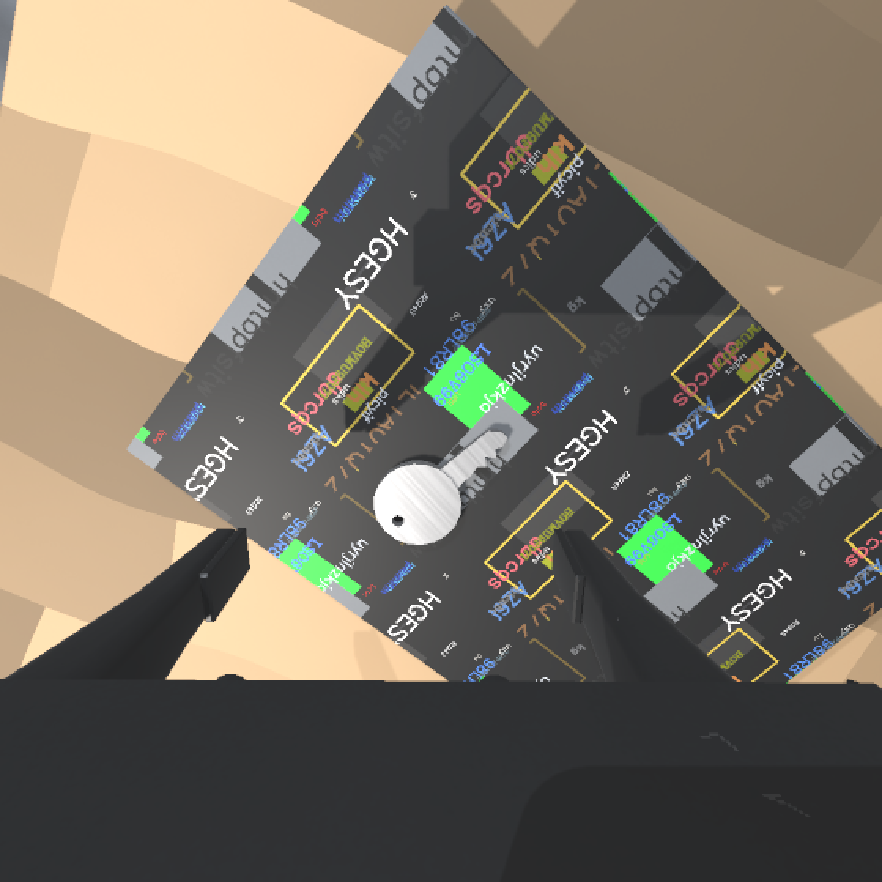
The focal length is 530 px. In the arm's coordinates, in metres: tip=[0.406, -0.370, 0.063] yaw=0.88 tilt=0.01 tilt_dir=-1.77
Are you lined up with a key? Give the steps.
Key: at (430, 492)
Spot straight below the gripper: (410, 492)
Gap right in the picture ≈ 0.006 m
Gap up in the picture ≈ 0.000 m
Picture right, in the arm's axes = (cos(yaw), sin(yaw)) = (cos(0.88), sin(0.88)) = (0.637, 0.771)
Picture up, in the arm's axes = (-sin(yaw), cos(yaw)) = (-0.771, 0.637)
Move = gap right · picture right + gap up · picture up = 0.006 · (0.637, 0.771) + 0.000 · (-0.771, 0.637) = (0.004, 0.005) m
Target = tip + move = (0.406, -0.370) + (0.004, 0.005) = (0.410, -0.365) m
Distance to move = √(0.004² + 0.005²) = 0.006 m
Lined up (within 0.02 m)? 0.006 < 0.02, so yes
